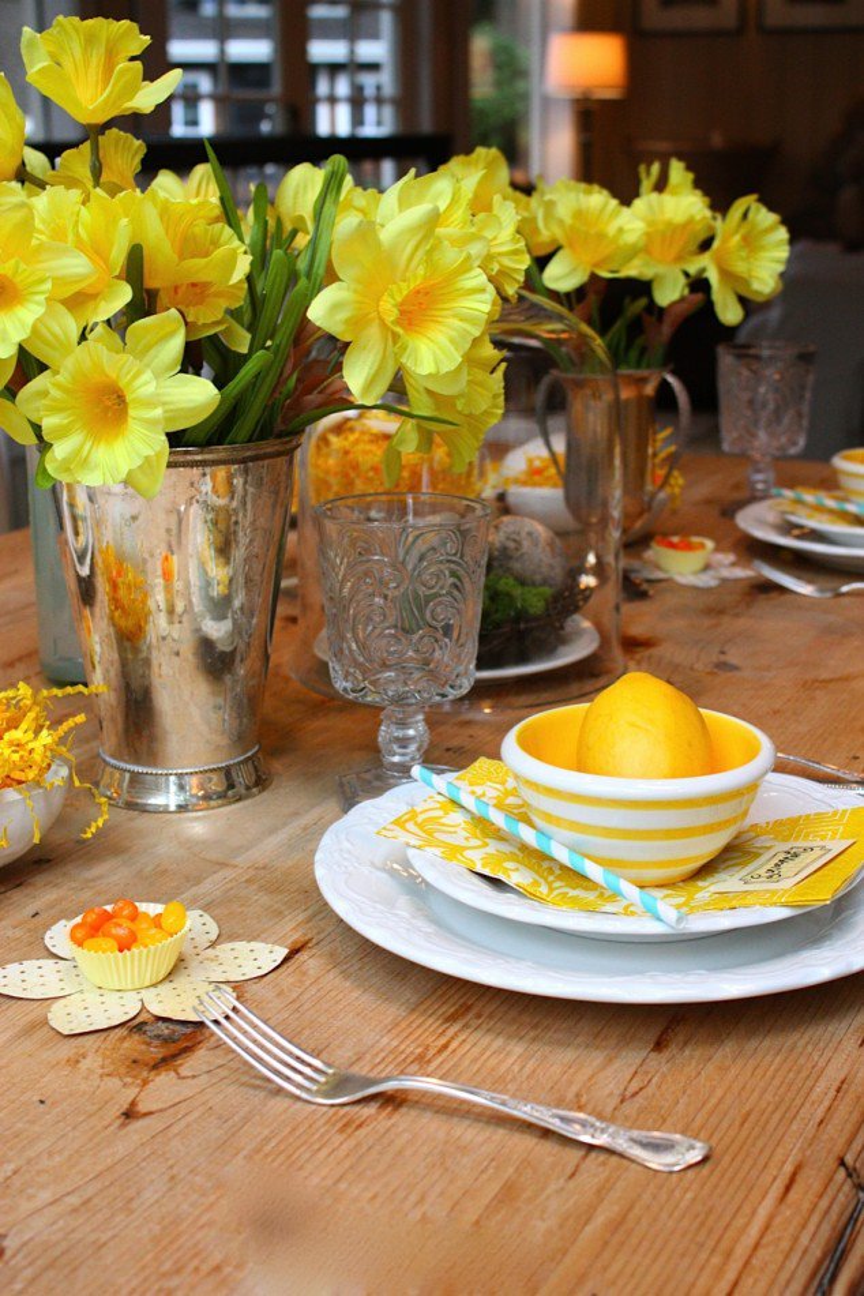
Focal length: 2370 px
The crystal stemmed glass seen at (402, 613) — how wide is it in reality? Use meters. 0.071 meters
The blue and white striped paper straw seen at (553, 849) width? Use meters. 0.006 meters
nearer the camera? the blue and white striped paper straw seen at (553, 849) or the daffodil bouquet seen at (649, 256) the blue and white striped paper straw
The length of the silver vase seen at (180, 622) is what? Use meters. 0.166 meters
What is the depth value of the silver vase seen at (180, 622)? Use meters. 1.083 meters
